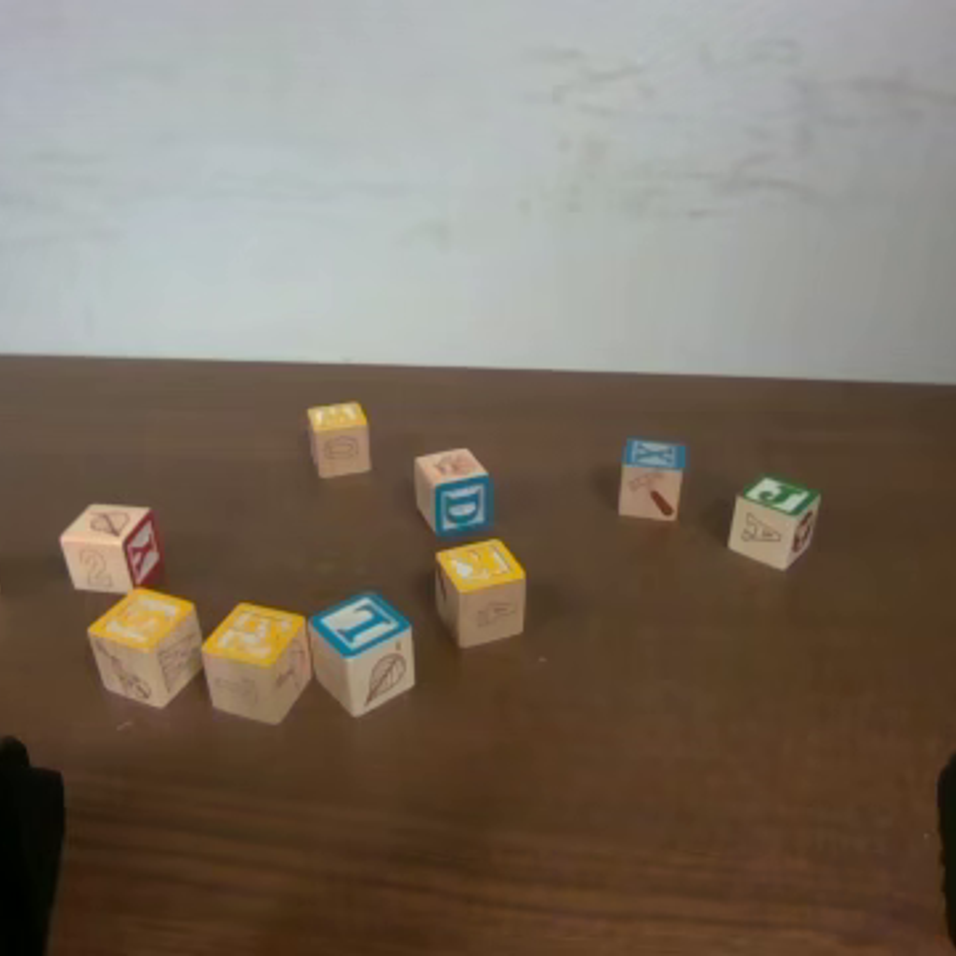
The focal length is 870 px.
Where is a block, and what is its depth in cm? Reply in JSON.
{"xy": [110, 543], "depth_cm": 39.2}
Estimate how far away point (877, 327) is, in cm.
60.0
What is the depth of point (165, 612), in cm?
34.4
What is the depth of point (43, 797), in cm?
9.2
